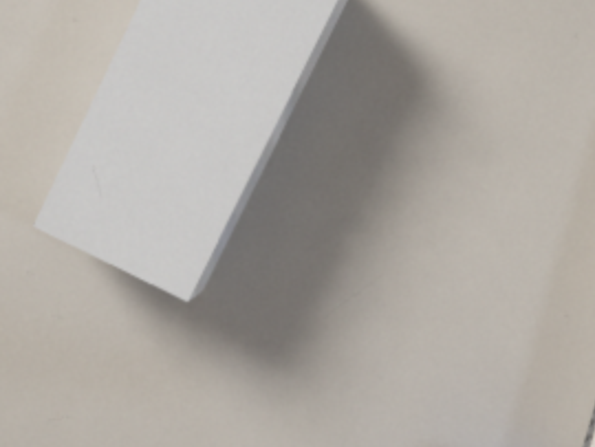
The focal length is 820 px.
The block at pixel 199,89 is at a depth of 20.8 centimeters.
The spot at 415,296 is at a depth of 23.2 centimeters.
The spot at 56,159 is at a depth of 23.5 centimeters.
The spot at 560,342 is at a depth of 23.1 centimeters.
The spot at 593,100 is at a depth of 22.9 centimeters.
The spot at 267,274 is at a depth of 23.4 centimeters.
